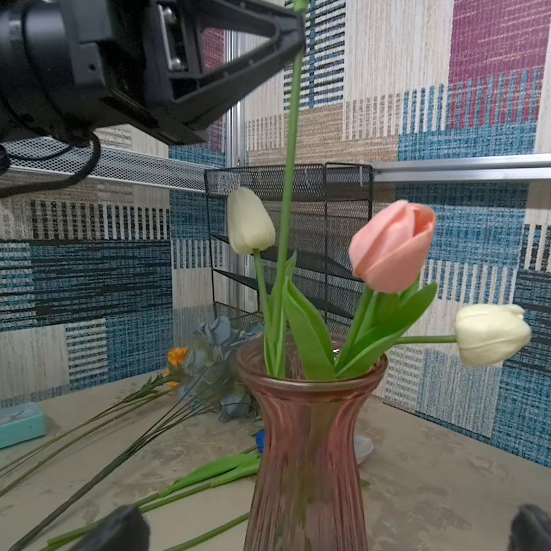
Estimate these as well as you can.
1. Direction check: does moving the pink tulip at x=388, y=249 to the white tulip at x=491, y=327 mean going left or right in the image?
right
2. Is the pink tulip at x=388, y=249 too wide for a 6 cm grip? (Y/N)
N
